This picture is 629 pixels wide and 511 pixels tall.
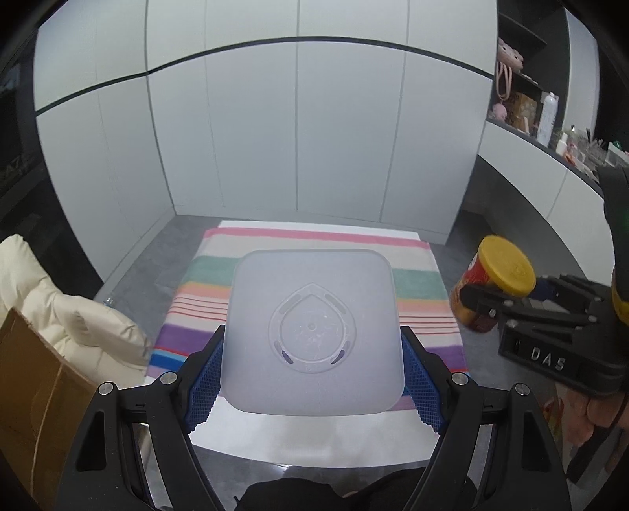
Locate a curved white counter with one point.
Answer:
(543, 185)

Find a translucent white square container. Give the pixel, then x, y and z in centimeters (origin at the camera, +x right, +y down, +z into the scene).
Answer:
(313, 332), at (0.0, 2.9, 10.2)

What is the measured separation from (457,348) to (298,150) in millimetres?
1073

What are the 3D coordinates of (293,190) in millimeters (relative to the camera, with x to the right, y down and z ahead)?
(-105, -405, 1252)

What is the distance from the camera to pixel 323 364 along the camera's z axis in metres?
0.097

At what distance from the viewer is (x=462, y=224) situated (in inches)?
59.13

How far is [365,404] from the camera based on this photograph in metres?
0.089

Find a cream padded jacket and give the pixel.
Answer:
(59, 315)

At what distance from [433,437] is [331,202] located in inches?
46.34

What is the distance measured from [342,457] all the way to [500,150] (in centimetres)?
114.2

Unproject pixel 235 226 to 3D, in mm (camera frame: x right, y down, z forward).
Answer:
(-206, -105, 613)

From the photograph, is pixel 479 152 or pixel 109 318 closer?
pixel 109 318

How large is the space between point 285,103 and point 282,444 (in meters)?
1.198

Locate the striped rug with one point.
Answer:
(315,244)

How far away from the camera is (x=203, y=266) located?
0.502 metres

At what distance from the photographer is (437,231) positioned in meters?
1.260

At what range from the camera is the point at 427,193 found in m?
1.120

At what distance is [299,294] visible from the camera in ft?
0.361

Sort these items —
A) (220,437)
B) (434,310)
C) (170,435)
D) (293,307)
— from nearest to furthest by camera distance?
(170,435), (293,307), (220,437), (434,310)

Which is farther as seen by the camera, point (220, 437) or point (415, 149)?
point (415, 149)

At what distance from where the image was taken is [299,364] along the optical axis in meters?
0.097

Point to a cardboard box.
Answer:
(32, 389)
